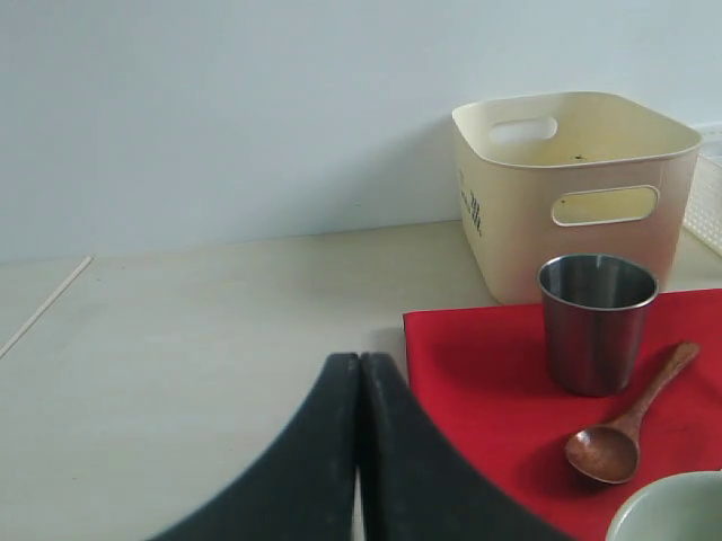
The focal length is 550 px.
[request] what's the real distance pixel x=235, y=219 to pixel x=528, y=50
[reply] 38.4 centimetres
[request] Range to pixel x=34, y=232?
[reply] 68.6 centimetres
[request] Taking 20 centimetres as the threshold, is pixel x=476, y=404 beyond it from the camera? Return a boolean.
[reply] true
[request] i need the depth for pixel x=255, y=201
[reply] 66.9 centimetres
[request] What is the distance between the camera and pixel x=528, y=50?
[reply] 59.0 centimetres
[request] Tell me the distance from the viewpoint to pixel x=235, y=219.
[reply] 68.0 centimetres
